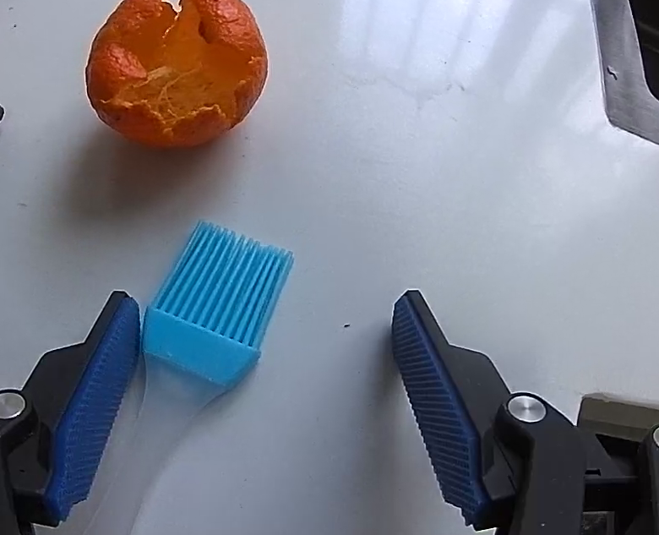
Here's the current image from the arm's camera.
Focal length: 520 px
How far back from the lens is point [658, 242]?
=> ~5.8 in
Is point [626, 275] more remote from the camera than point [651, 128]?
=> nope
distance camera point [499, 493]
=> ~2.8 in
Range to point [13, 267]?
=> ~4.9 in
